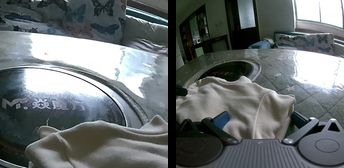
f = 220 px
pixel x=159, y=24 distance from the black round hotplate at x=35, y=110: 2.14 metres.
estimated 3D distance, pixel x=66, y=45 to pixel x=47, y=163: 0.40 metres.
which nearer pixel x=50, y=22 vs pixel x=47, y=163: Pixel x=47, y=163.
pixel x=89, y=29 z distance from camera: 1.86 metres.
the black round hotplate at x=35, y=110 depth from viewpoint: 0.28 metres.
